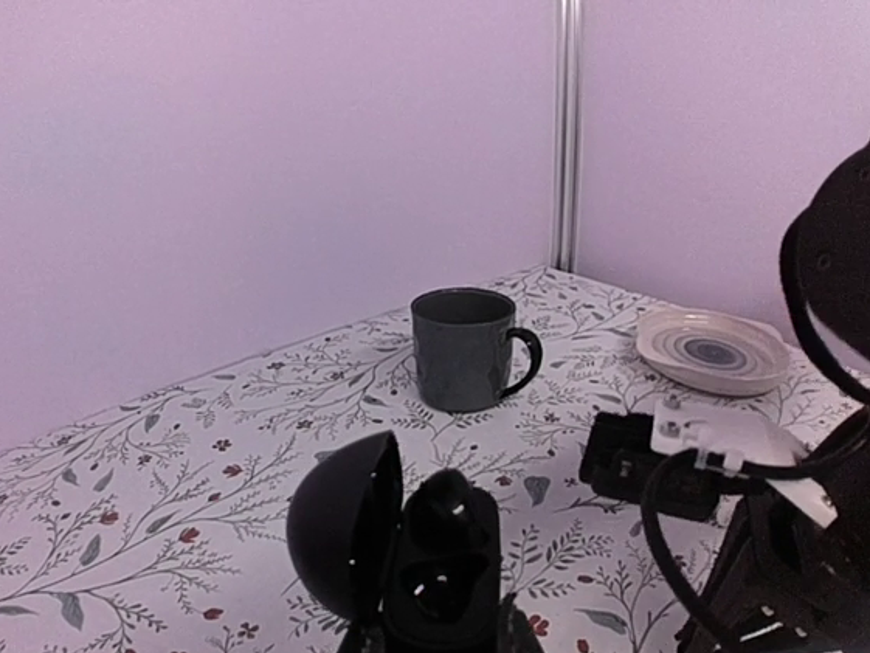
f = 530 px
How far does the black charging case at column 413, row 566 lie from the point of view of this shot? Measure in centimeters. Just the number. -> 9.0
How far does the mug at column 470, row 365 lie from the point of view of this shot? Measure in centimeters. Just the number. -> 43.4
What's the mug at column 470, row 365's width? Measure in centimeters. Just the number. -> 10.8
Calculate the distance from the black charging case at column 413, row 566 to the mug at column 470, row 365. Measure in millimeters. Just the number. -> 346
